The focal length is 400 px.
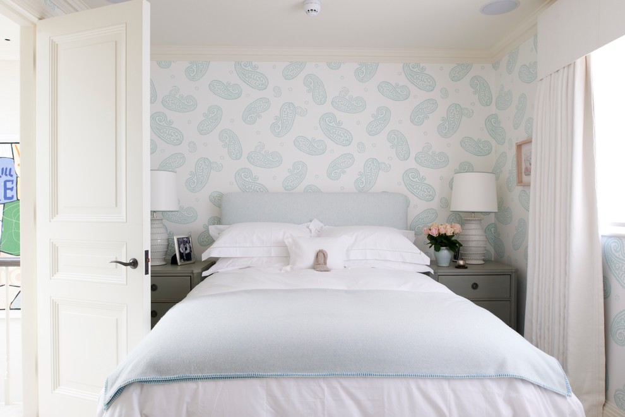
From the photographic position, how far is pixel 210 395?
1.37 meters

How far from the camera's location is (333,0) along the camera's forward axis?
8.73ft

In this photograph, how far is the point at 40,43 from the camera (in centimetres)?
215

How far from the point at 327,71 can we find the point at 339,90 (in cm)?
20

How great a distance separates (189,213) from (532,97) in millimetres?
2916

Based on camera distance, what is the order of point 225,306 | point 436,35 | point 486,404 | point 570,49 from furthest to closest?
point 436,35
point 570,49
point 225,306
point 486,404

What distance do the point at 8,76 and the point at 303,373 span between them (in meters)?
4.05

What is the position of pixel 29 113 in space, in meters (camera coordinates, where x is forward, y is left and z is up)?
(2.22, 1.58, 0.53)

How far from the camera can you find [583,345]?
2.24 metres

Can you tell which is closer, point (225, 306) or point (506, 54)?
point (225, 306)

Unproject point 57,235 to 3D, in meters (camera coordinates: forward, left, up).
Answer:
(2.13, 1.37, -0.14)

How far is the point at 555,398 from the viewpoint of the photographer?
141cm

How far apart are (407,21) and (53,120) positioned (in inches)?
96.2

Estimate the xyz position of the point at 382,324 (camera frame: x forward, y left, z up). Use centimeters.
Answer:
(158, -28, -46)

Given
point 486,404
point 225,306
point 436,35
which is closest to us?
point 486,404

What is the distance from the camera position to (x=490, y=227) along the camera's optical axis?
3541 mm

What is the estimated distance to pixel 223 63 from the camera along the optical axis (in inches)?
138

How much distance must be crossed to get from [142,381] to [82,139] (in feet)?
4.43

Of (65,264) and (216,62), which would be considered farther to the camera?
(216,62)

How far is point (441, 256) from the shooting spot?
10.4 ft

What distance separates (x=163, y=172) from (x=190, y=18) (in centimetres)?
117

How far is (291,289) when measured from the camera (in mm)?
2143

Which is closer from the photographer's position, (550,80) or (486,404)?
(486,404)
